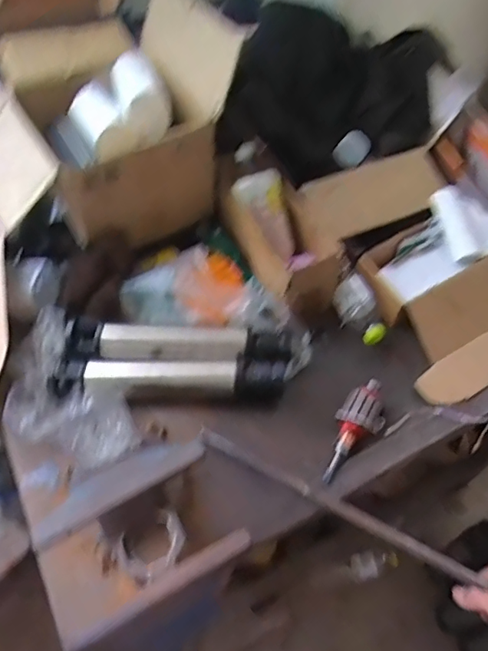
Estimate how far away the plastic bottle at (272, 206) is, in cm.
89.6
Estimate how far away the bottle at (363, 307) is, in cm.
90.7
